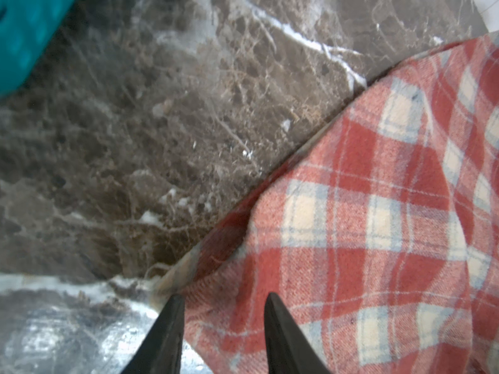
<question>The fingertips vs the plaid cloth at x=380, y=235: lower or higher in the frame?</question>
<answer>Lower.</answer>
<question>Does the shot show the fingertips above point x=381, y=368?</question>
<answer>Yes.</answer>
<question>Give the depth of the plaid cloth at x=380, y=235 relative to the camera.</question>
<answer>18.1 centimeters.</answer>
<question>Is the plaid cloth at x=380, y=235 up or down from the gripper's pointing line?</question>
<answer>Down.</answer>
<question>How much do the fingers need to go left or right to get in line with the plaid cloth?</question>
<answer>Right: 13.8 centimeters.</answer>
